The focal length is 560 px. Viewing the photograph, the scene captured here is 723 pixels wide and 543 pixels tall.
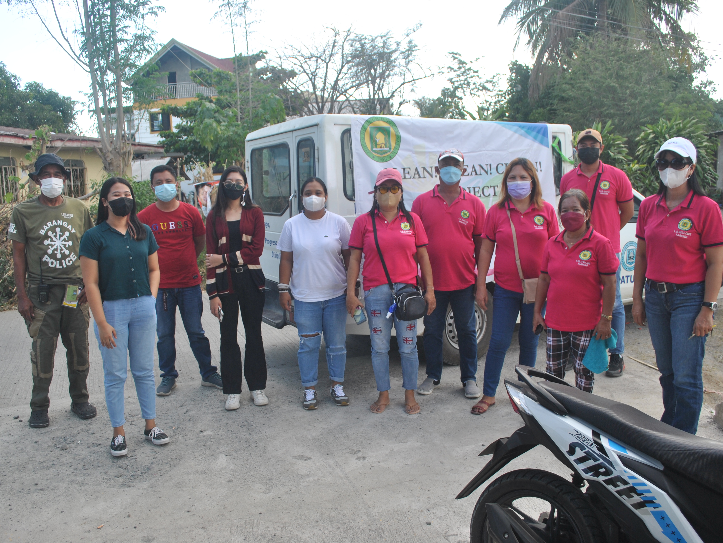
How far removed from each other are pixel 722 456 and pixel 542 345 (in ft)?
13.6

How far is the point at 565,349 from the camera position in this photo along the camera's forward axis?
3.61 meters

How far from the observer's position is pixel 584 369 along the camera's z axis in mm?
3529

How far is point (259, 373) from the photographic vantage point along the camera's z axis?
14.6ft

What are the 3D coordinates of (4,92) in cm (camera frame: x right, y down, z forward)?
(-1794, -900, 2778)

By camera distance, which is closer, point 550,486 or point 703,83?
point 550,486

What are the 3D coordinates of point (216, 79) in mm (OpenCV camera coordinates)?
(-5362, -7084, 20602)

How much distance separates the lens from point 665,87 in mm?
19636

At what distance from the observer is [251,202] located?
4.34m

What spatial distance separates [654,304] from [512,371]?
6.38 feet

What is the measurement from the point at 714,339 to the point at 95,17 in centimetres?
1339

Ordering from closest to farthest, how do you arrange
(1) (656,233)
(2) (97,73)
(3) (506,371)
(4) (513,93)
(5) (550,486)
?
(5) (550,486), (1) (656,233), (3) (506,371), (2) (97,73), (4) (513,93)

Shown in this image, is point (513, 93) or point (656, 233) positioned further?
point (513, 93)

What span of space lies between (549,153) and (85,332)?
4656mm

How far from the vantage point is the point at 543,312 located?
161 inches

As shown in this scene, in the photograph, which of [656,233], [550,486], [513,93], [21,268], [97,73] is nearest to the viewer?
[550,486]

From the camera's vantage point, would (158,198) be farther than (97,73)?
No

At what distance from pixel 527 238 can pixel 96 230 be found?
113 inches

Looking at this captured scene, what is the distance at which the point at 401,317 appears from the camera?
3.96 meters

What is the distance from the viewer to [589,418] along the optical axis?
210cm

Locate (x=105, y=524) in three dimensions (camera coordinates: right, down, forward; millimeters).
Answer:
(-1317, 1302, 2861)

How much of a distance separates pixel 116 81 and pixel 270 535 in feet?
43.7

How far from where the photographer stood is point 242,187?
4.26m
